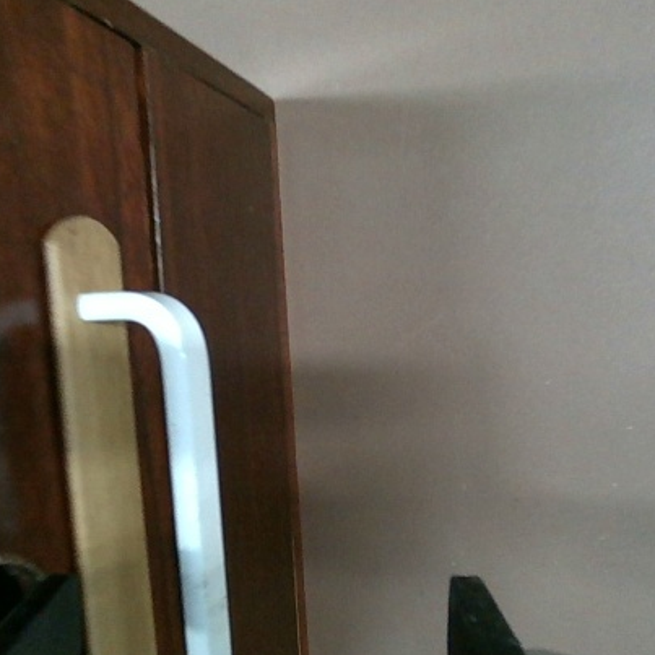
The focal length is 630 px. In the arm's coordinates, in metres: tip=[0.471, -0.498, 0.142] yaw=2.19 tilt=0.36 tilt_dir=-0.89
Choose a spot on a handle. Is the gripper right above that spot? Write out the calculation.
Handle: pixel (176, 330)
Where the gripper would land: (393, 464)
Offset right in the image ≈ -0.022 m
Offset up in the image ≈ 0.072 m
Image right, in the arm's axes = (cos(yaw), sin(yaw)) = (cos(2.19), sin(2.19)) = (-0.580, 0.814)
Image up, in the arm's axes = (-sin(yaw), cos(yaw)) = (-0.814, -0.580)
Move = offset right * image right + offset up * image up = -0.022 * (-0.580, 0.814) + 0.072 * (-0.814, -0.580) = (-0.046, -0.060) m
Goal = tip + move = (0.471, -0.498) + (-0.046, -0.060) = (0.425, -0.558) m
Distance to move = sqrt((-0.046)^2 + (-0.060)^2) = 0.076 m
Lined up (within 0.02 m)? 0.076 >= 0.02, so no
